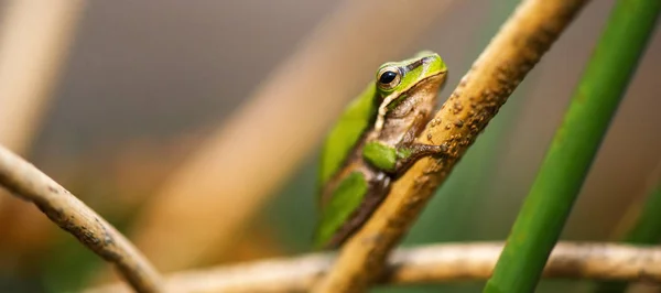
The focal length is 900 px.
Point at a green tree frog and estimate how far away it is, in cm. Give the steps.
Pixel: (376, 143)
Edges: (316, 247), (429, 53)
Size in the image = √((429 − 316)² + (247 − 53)²) = 225 px
Actual size ≈ 2.6 cm
Distance from the camera = focal length × actual size / size in the image = 900 × 2.6 / 225 = 10.4 cm
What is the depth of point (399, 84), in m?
0.099
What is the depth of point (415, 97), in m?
0.101
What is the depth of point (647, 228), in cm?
9.5
